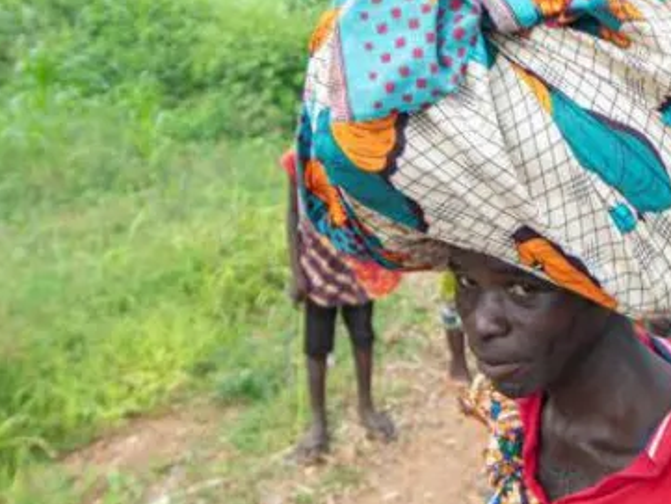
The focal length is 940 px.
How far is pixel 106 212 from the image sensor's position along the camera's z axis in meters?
6.85

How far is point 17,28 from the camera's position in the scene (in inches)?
481

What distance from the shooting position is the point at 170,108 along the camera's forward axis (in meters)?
9.92

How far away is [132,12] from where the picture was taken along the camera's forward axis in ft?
39.8

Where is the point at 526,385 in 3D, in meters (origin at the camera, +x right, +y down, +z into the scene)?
(0.25, 0.17, 1.21)

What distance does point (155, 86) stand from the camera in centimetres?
1001

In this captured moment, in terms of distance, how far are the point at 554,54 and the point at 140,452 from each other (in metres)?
3.44

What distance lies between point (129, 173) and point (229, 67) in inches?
100

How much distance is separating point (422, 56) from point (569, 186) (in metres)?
0.21

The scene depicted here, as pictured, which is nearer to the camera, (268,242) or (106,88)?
(268,242)

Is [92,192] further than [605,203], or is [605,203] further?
[92,192]

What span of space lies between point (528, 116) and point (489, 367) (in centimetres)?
36

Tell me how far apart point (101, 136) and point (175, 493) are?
523cm

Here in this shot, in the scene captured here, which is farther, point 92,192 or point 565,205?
point 92,192

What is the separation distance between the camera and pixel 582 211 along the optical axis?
101 cm

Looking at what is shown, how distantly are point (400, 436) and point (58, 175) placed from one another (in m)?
4.50

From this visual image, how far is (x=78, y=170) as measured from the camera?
25.6 ft

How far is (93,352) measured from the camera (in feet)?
15.9

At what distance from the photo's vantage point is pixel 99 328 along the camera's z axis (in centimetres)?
505

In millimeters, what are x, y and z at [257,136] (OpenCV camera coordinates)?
(-623, -1023, 8819)

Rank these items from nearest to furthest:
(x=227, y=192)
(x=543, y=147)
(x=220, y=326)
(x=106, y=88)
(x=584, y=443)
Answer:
(x=543, y=147)
(x=584, y=443)
(x=220, y=326)
(x=227, y=192)
(x=106, y=88)

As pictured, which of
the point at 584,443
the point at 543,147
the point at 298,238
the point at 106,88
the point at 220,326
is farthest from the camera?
the point at 106,88

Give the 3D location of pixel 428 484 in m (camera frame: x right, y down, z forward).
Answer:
(0.37, 0.91, 3.69)
